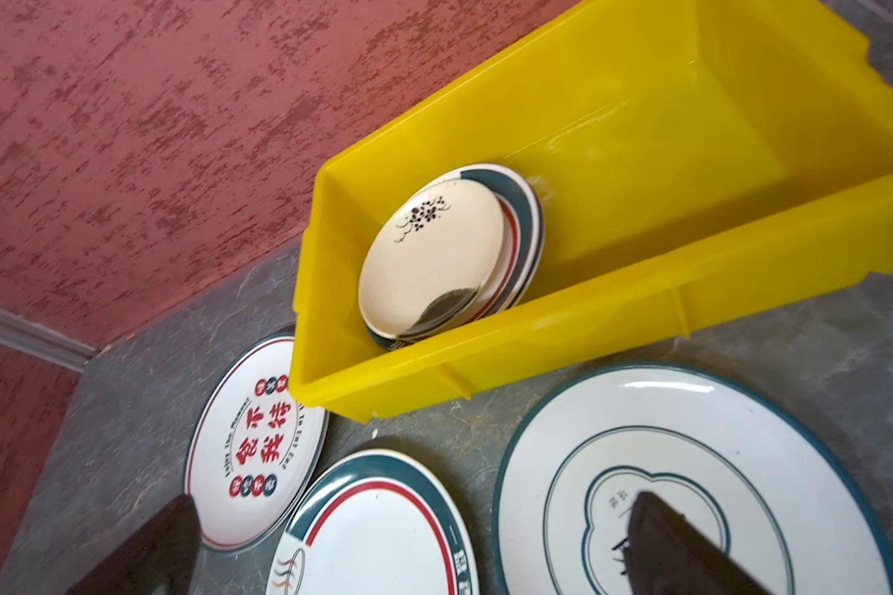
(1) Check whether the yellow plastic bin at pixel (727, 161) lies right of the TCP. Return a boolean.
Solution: True
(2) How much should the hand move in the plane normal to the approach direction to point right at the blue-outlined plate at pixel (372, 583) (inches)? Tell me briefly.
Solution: You'd move 0.9 in left and 9.4 in down.
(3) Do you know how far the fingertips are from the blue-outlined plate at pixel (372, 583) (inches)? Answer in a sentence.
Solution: Right now, the blue-outlined plate at pixel (372, 583) is 10.6 in from the gripper tips.
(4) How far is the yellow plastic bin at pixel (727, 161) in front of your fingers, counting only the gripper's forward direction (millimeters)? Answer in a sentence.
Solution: Along where the gripper points, the separation between its tips and the yellow plastic bin at pixel (727, 161) is 251 mm.
